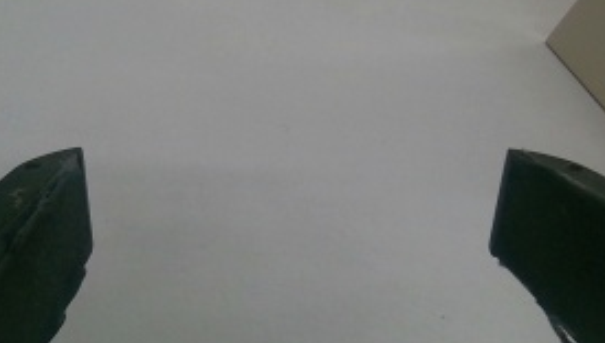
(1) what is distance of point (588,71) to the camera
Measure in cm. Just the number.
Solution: 31
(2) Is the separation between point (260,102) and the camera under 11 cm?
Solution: Nope.
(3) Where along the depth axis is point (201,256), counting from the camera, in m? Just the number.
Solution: 0.16
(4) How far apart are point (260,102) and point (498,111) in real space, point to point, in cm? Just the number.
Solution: 13
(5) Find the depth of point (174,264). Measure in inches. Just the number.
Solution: 6
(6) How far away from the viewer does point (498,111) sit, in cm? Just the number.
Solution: 27
